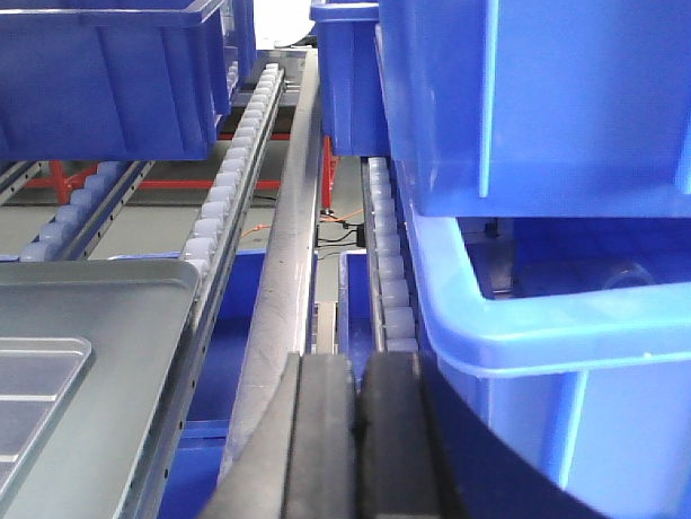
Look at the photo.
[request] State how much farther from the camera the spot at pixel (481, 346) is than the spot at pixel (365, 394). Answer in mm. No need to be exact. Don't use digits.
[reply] Seventy-six millimetres.
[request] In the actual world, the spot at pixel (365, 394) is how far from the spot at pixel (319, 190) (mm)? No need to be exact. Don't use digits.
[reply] Five hundred twenty-seven millimetres.
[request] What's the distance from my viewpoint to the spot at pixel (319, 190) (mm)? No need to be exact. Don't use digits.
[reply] Six hundred thirteen millimetres.
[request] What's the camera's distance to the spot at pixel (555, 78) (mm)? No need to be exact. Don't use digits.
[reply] Two hundred sixteen millimetres.
